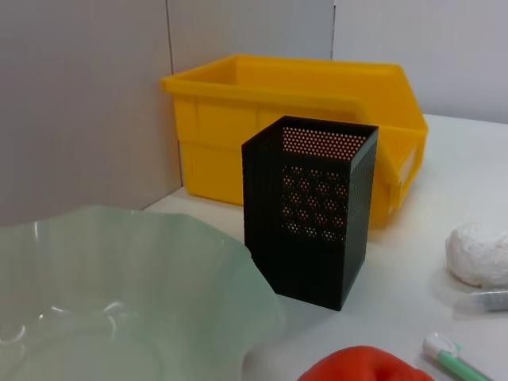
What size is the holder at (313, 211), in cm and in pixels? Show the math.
Actual size ~ 12.8 cm
Edge pixels: (293, 298), (312, 119)
Size in the image = sqrt((312 - 293)**2 + (298 - 119)**2) = 180 px
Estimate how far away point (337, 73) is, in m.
0.483
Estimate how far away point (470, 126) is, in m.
0.666
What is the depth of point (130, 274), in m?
0.330
